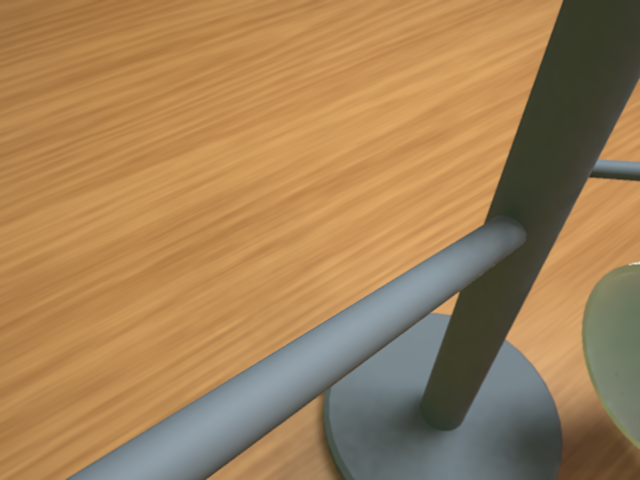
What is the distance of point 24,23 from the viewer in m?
0.610

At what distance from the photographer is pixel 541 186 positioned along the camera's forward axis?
17.2 cm

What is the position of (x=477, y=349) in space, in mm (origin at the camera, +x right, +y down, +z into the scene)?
(68, 47, 245)

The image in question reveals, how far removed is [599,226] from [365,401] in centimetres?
24.1

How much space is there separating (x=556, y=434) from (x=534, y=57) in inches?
16.32

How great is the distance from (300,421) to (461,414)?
0.092 metres

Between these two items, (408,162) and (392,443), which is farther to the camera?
(408,162)

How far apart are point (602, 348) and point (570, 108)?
0.141m

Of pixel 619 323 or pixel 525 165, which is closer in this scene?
pixel 525 165

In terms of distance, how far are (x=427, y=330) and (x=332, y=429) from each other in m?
0.088

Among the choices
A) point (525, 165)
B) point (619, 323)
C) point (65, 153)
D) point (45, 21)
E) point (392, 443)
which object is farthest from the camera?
point (45, 21)

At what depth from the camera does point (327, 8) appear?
0.645 metres

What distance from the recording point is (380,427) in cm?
31.2

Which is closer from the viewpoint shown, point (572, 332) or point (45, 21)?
point (572, 332)

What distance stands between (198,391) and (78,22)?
0.467 m

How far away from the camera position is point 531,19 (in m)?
0.638

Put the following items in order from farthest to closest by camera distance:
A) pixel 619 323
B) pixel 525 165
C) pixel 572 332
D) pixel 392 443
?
pixel 572 332 > pixel 392 443 > pixel 619 323 > pixel 525 165

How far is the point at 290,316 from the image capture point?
374 millimetres

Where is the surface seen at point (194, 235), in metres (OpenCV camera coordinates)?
(-0.093, -0.003, 0.419)

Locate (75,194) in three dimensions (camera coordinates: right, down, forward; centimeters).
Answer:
(-19.1, -3.6, 44.4)

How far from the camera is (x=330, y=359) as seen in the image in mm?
118

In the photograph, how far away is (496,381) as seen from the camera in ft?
1.087

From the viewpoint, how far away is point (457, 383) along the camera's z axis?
0.886 feet
